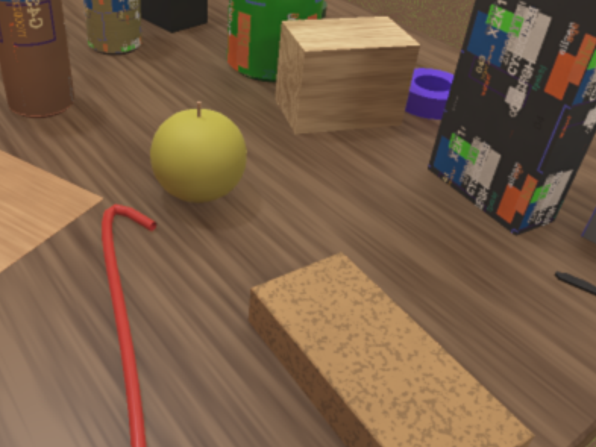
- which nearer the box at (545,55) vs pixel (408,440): pixel (408,440)
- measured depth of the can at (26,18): 41 cm
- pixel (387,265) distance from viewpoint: 37 cm
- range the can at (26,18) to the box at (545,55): 34 cm
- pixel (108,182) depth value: 40 cm
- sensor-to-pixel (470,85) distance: 40 cm
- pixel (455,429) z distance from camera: 26 cm
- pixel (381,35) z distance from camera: 47 cm
